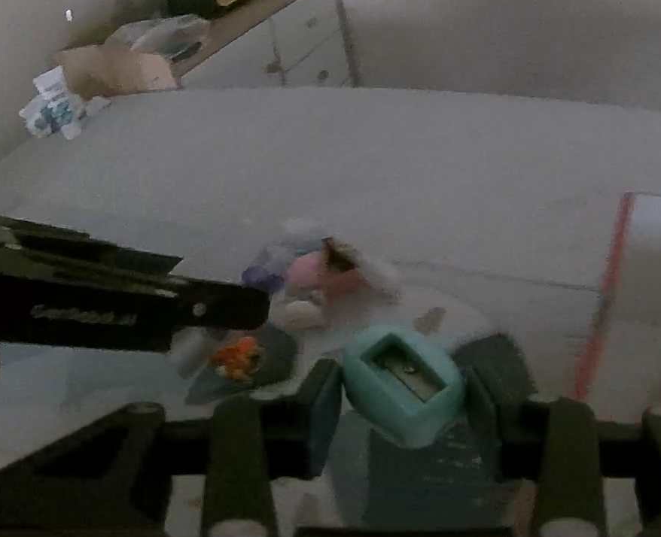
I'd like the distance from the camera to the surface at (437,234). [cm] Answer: It's about 46 cm away.
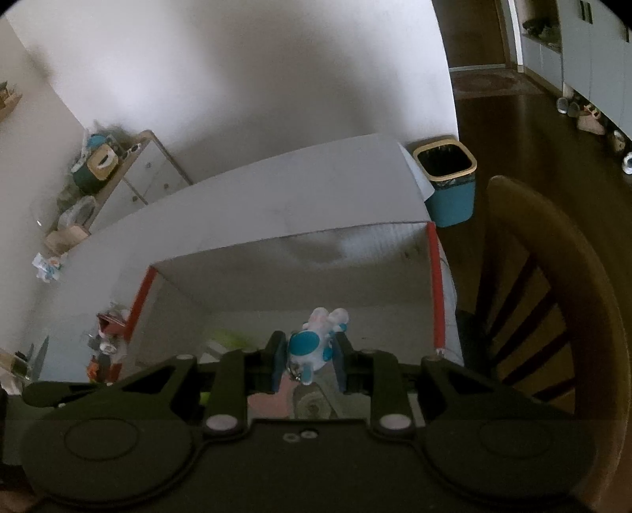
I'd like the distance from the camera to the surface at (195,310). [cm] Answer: It's about 33 cm away.
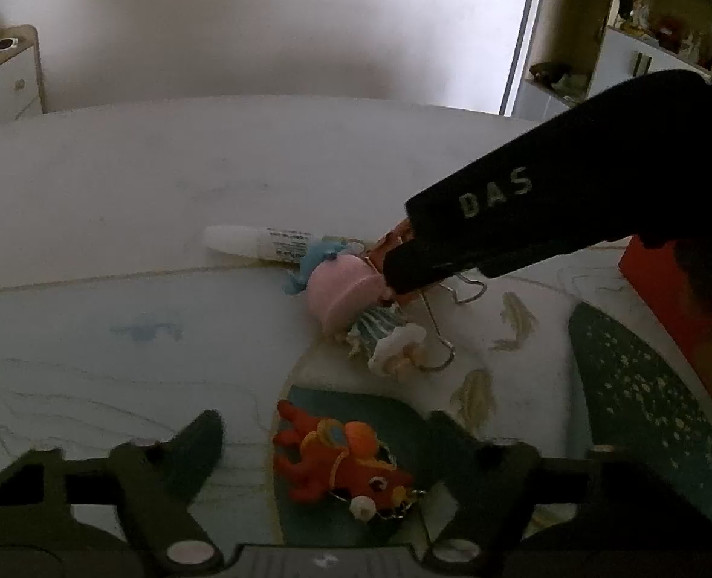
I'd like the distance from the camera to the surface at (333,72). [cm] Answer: It's about 105 cm away.
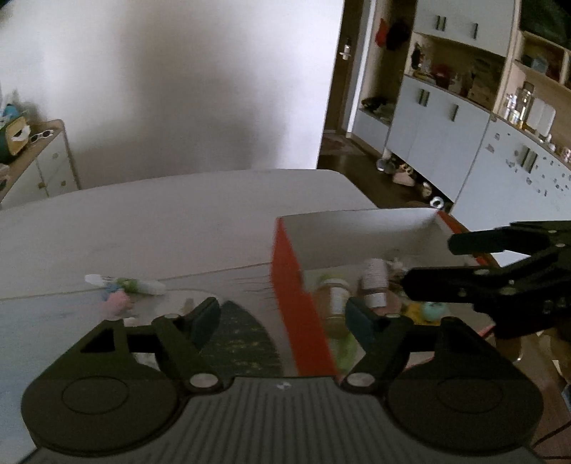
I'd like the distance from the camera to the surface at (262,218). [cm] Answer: It's about 48 cm away.
